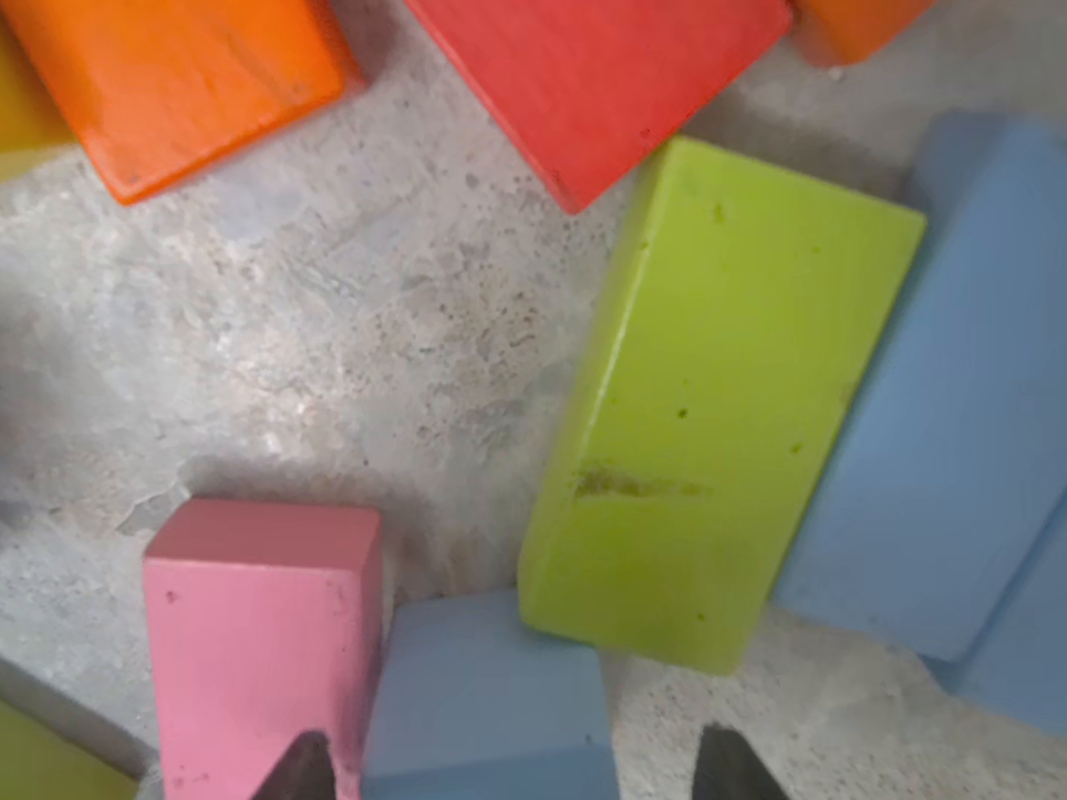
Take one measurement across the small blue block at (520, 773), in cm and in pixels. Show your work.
Actual span ≈ 2.9 cm
Opposite edges: (362, 796), (615, 760)
Apparent span = √((615 − 362)² + (796 − 760)²) = 256 px
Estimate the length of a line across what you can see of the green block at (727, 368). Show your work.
Actual span ≈ 6.0 cm
Opposite edges: (635, 653), (792, 171)
Apparent span = √((792 − 635)² + (653 − 171)²) = 507 px
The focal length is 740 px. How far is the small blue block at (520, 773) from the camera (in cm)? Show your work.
Depth = focal length × actual span ÷ apparent span = 740 × 2.9 ÷ 256 = 8.4 cm
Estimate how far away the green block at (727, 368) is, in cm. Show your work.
Depth = focal length × actual span ÷ apparent span = 740 × 6.0 ÷ 507 = 8.8 cm
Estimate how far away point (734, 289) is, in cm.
8.5
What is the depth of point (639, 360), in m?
0.087
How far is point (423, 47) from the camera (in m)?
0.091
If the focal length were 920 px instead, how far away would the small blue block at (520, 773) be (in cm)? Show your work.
Depth = focal length × actual span ÷ apparent span = 920 × 2.9 ÷ 256 = 10.4 cm
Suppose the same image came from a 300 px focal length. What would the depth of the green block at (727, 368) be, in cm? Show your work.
Depth = focal length × actual span ÷ apparent span = 300 × 6.0 ÷ 507 = 3.6 cm
